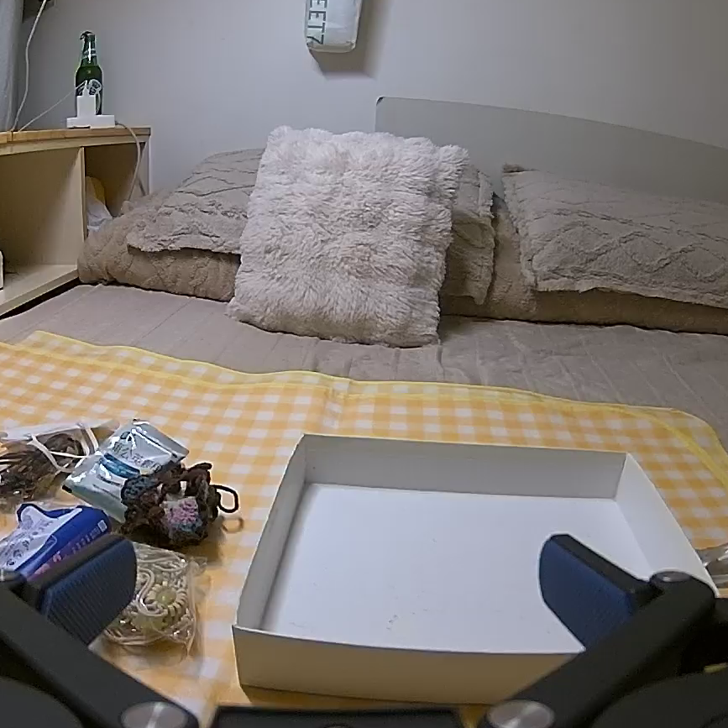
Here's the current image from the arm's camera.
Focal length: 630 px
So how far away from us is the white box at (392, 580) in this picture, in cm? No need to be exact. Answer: The white box at (392, 580) sits 45 cm from the camera.
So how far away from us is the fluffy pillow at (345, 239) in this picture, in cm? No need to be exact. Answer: The fluffy pillow at (345, 239) sits 97 cm from the camera.
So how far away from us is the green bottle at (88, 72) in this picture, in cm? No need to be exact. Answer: The green bottle at (88, 72) sits 130 cm from the camera.
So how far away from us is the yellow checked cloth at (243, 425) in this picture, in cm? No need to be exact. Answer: The yellow checked cloth at (243, 425) sits 70 cm from the camera.
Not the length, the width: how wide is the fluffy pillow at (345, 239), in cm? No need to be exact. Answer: The real width of the fluffy pillow at (345, 239) is roughly 34 cm.
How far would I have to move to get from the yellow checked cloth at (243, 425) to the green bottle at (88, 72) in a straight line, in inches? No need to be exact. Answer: The yellow checked cloth at (243, 425) and the green bottle at (88, 72) sit about 45 in from each other.
